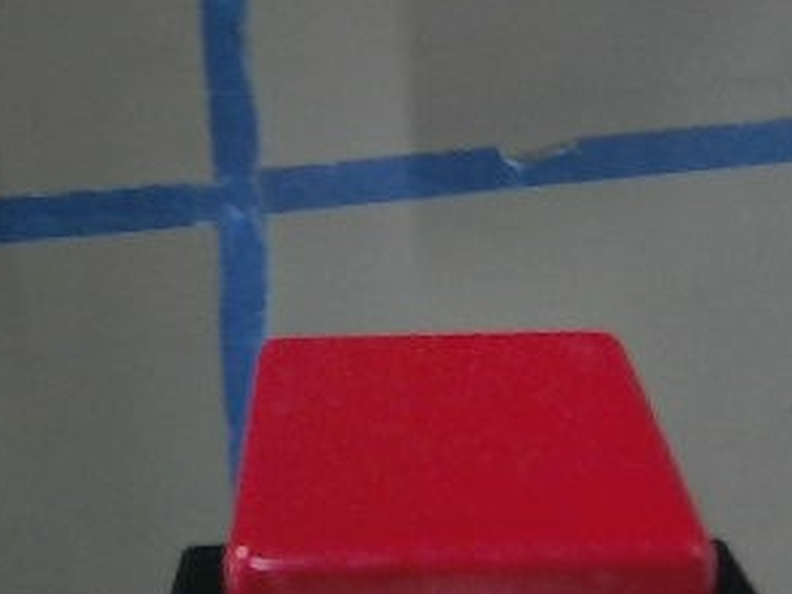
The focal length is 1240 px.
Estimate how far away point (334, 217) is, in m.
0.256
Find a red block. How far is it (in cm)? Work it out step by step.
Pixel: (473, 560)
Edge pixels: (228, 567), (713, 567)
Size in pixels = 713 - 228 = 485 px
Actual size ~ 5.3 cm
Depth = focal length * actual size / size in pixels = 1240 * 5.3 / 485 = 13.6 cm
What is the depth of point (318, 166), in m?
0.253
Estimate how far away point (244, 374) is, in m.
0.262
